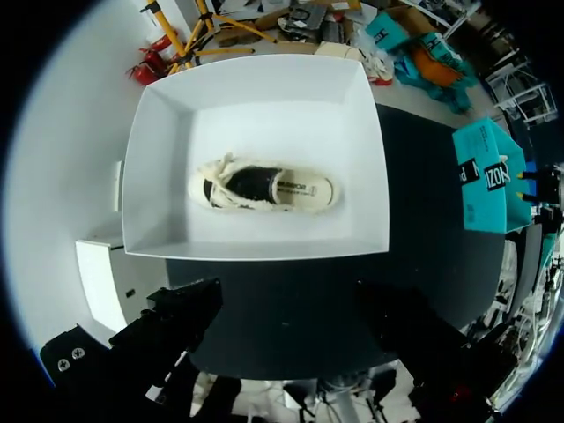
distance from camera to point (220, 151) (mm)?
Looks like 338 mm.
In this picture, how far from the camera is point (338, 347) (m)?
It's 0.347 m away.
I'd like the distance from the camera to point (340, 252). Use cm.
Around 22.5 cm.
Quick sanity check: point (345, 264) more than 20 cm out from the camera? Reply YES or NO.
YES
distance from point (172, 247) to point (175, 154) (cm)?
The distance is about 20.0 cm.
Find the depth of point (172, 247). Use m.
That's 0.284 m.
